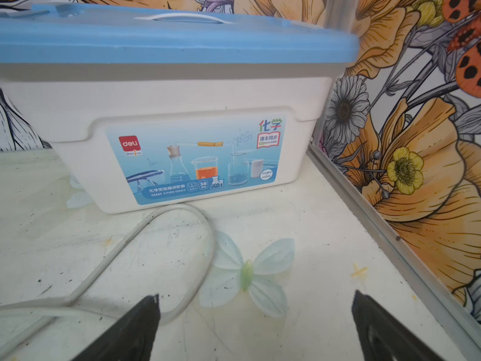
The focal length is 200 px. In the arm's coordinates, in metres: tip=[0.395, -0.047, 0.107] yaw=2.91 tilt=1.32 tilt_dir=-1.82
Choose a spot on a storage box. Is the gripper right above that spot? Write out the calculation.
Storage box: at (193, 102)
Where the gripper would land: (251, 359)
Error right in the image ≈ -0.061 m
Error up in the image ≈ 0.146 m
Image right, in the arm's axes = (cos(yaw), sin(yaw)) = (cos(2.91), sin(2.91)) = (-0.973, 0.230)
Image up, in the arm's axes = (-sin(yaw), cos(yaw)) = (-0.230, -0.973)
Move = error right · image right + error up · image up = -0.061 · (-0.973, 0.230) + 0.146 · (-0.230, -0.973) = (0.026, -0.156) m
Goal = tip + move = (0.395, -0.047) + (0.026, -0.156) = (0.421, -0.203) m
Distance to move = √(0.026² + (-0.156)²) = 0.158 m
Lined up (within 0.02 m)? 0.158 ≥ 0.02, so no
